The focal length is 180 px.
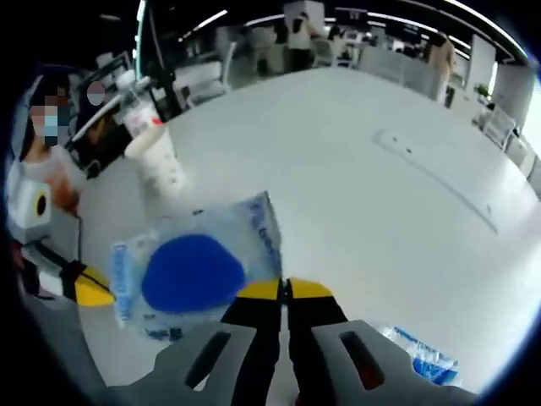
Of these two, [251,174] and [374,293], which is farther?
[251,174]

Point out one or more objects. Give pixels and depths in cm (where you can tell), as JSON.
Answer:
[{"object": "wipes pack", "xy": [189, 271], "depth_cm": 13.6}, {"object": "table", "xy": [354, 194], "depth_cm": 19.0}, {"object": "paper cup", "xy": [160, 168], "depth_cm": 17.7}, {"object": "small packet", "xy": [418, 354]}, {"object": "bottle", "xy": [136, 106], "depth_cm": 16.5}]

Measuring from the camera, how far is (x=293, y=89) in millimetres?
437

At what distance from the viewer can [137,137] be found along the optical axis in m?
0.18

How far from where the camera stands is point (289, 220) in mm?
178

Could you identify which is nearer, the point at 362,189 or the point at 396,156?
the point at 362,189

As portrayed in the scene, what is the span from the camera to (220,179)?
224mm

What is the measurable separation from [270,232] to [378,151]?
0.665ft

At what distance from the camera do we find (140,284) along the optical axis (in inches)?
5.17

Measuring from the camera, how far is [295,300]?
7.8cm

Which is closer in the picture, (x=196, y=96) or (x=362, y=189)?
(x=362, y=189)

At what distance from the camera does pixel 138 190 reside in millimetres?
234

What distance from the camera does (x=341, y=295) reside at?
127 mm

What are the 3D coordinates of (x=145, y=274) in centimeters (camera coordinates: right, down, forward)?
(-13.9, 8.0, 13.8)

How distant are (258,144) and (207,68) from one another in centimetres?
178.0

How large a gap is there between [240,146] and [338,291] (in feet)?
0.78

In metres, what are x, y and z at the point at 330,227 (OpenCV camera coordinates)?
(0.050, 0.028, 0.169)

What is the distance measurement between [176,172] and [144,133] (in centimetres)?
8.2
